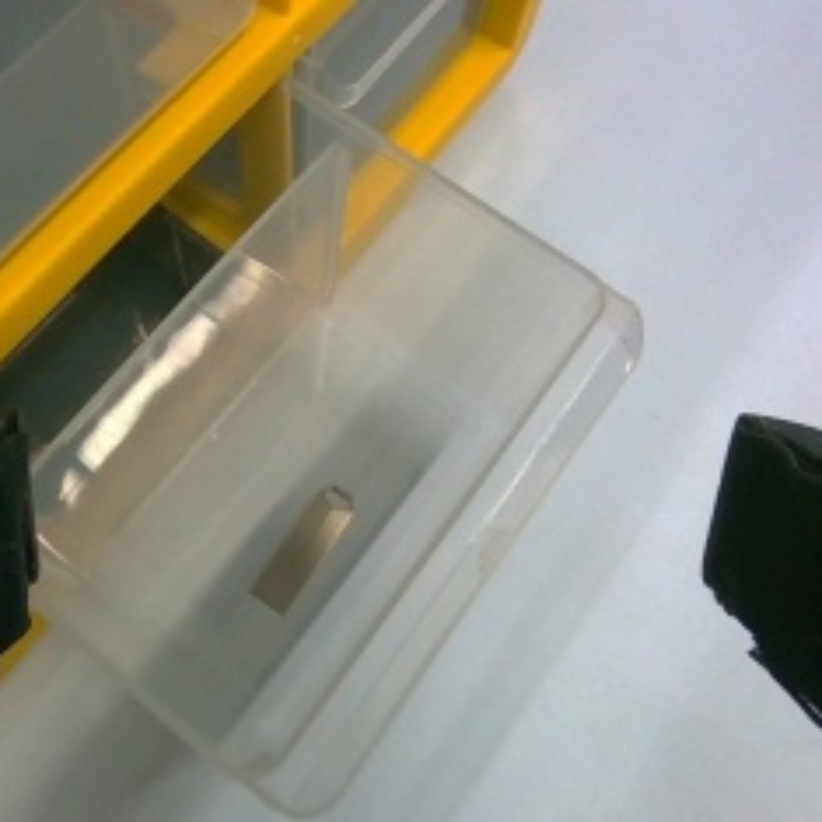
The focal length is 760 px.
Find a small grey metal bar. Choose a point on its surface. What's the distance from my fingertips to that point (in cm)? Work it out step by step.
Where the fingertips would meet: at (365, 470), depth: about 11.4 cm
Small grey metal bar: at (302, 554), depth: about 23.7 cm
Ahead = object depth - fingertip depth = 23.7 - 11.4 = 12.3 cm
Right of the fingertips: about -0.9 cm
Down from the fingertips: about 3.4 cm
Straight-line distance = sqrt(ahead^2 + right^2 + down^2) = sqrt(12.3^2 + (-0.9)^2 + 3.4^2) = 12.8 cm
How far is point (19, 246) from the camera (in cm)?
13.7
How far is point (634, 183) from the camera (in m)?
0.285
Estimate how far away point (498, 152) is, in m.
0.290
